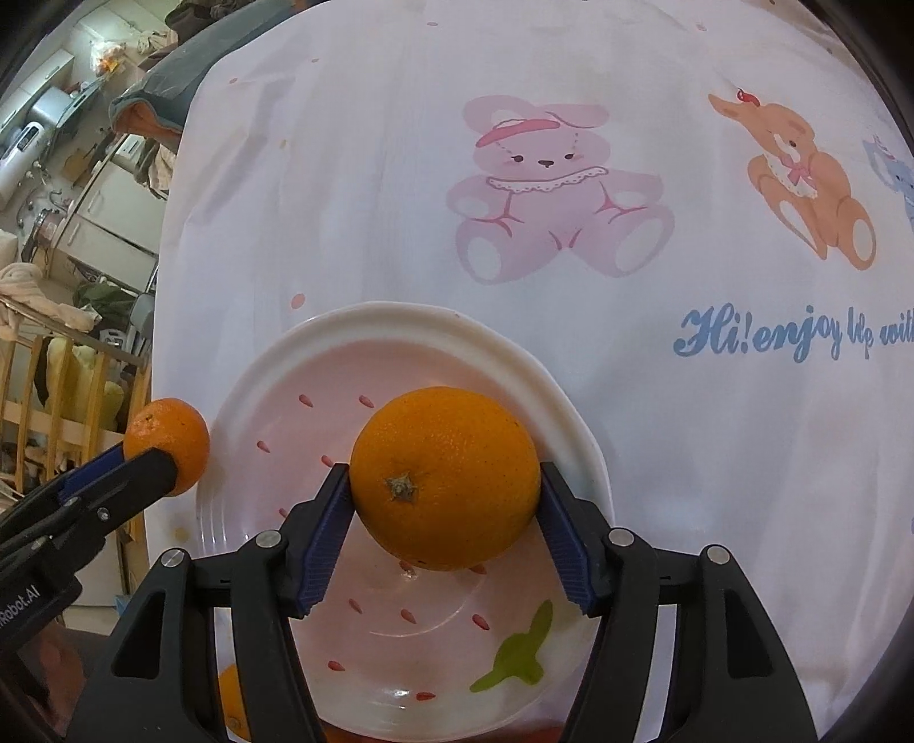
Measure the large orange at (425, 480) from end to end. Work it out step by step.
True size ≈ 5.5 cm
Edges: (352, 492), (538, 463)
Size in pixels = sqrt((538 - 352)^2 + (492 - 463)^2) = 188 px
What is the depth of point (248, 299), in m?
0.211
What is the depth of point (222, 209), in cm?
23.5
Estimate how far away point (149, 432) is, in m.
0.107
